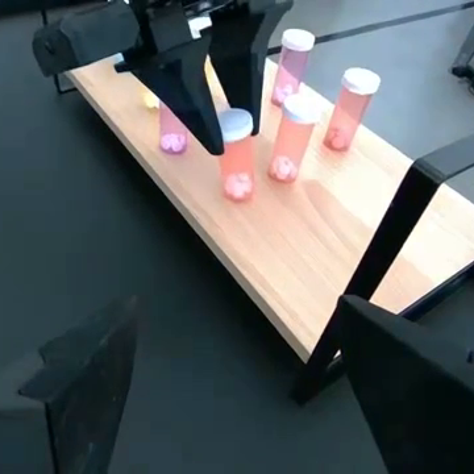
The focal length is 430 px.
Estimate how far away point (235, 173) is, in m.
0.293
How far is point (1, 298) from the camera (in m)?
0.294
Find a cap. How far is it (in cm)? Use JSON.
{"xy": [360, 79], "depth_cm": 31.7}
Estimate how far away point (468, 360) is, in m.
0.069
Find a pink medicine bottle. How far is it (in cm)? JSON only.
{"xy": [299, 40], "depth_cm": 35.3}
